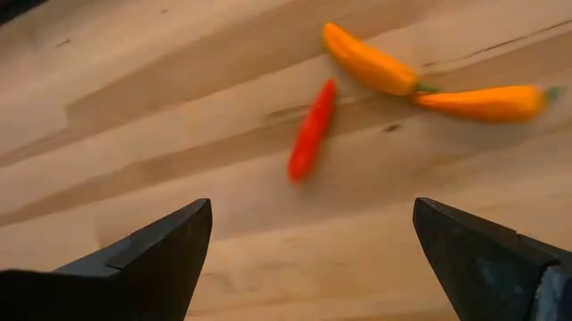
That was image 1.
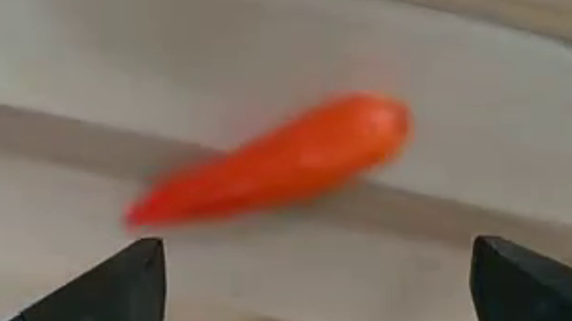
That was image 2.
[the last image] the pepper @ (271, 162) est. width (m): 0.014
